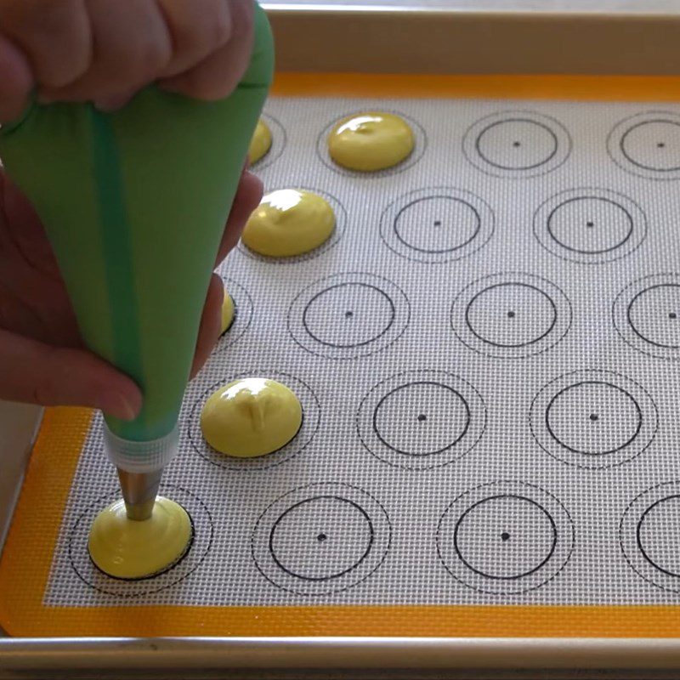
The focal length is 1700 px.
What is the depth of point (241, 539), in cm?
59.6
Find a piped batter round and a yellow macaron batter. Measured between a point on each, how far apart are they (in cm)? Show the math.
Piped batter round: pixel (139, 540), depth ≈ 58.9 cm
Yellow macaron batter: pixel (251, 417), depth ≈ 62.3 cm
Difference in the image plane ≈ 5.5 cm
Depth difference = 62.3 − 58.9 = 3.4 cm
Distance = √(difference in the image plane² + depth difference²) = √(5.5² + 3.4²) = 6.5 cm
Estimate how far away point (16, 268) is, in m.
0.57
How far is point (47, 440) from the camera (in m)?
0.64
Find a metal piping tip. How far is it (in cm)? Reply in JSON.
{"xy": [139, 493], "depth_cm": 57.7}
